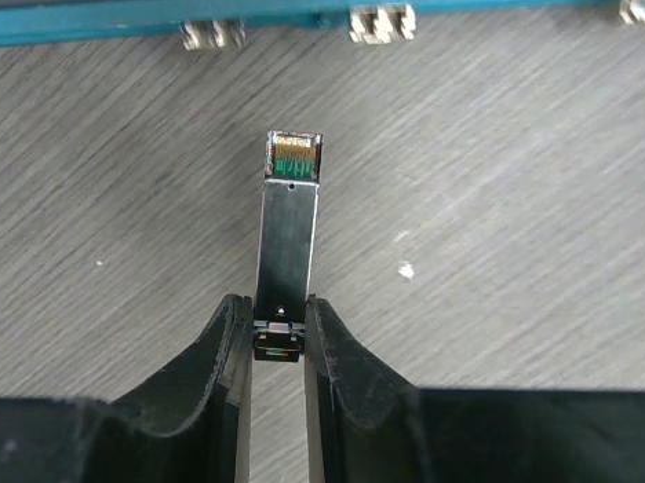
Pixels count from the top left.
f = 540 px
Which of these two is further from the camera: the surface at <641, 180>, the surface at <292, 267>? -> the surface at <641, 180>
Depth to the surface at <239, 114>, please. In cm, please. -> 15.6 centimetres
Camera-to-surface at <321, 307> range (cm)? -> 13.1 centimetres
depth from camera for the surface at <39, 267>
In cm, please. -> 16.4 centimetres
